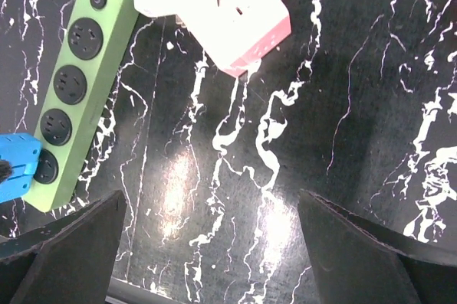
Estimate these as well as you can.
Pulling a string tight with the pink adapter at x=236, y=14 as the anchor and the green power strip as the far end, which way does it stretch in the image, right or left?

Left

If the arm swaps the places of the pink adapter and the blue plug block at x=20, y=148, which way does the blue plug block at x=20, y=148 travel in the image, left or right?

Right

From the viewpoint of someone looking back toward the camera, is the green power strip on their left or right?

Right

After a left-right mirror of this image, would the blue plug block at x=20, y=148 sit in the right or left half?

Right

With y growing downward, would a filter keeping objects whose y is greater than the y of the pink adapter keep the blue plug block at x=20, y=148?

Yes

